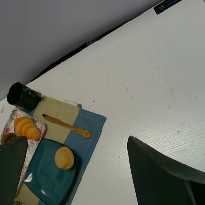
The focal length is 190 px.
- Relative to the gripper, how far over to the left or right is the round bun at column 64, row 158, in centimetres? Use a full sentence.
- For the fingers to line up with the round bun at column 64, row 158, the hand should shift 5.4cm left.
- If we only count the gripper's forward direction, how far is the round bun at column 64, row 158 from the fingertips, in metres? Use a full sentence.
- Measured along the approach axis, the fingertips are short of the round bun at column 64, row 158 by 0.183m.
